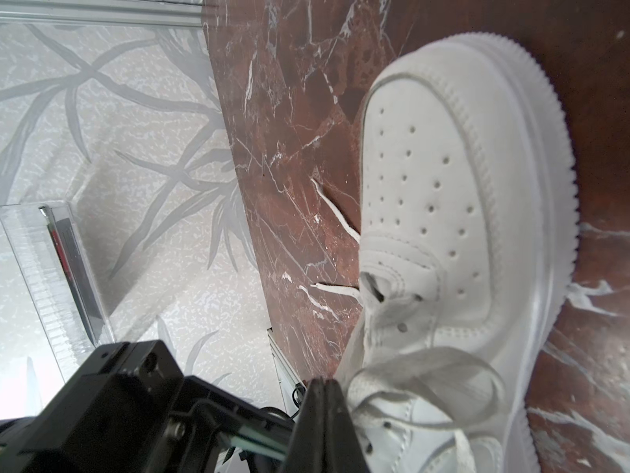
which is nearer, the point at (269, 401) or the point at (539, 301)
The point at (539, 301).
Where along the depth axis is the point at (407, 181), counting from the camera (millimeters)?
95 mm.
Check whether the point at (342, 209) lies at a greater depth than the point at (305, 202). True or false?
False.
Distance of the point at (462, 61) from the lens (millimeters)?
89 mm.
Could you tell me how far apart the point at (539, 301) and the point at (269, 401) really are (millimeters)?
868 mm.
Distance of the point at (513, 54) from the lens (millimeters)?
92 mm.
